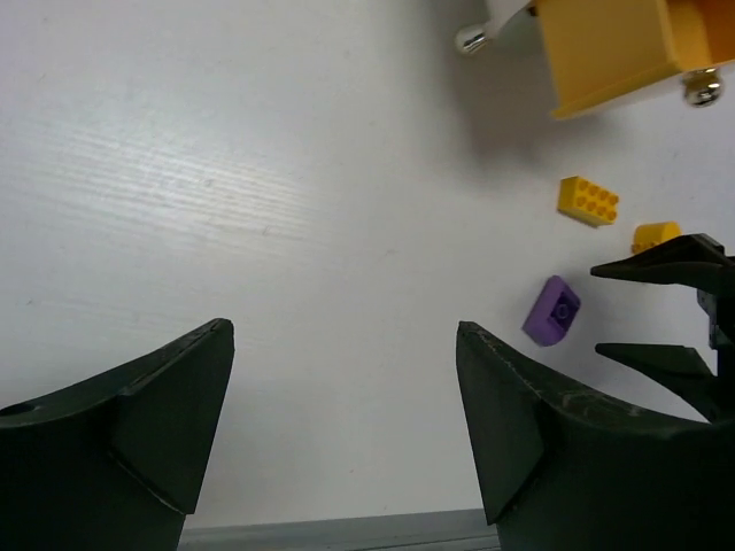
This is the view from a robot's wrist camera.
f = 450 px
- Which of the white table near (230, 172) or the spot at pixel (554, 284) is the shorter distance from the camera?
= white table near (230, 172)
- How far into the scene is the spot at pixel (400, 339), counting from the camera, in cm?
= 36.4
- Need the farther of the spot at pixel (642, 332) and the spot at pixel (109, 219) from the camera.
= spot at pixel (642, 332)
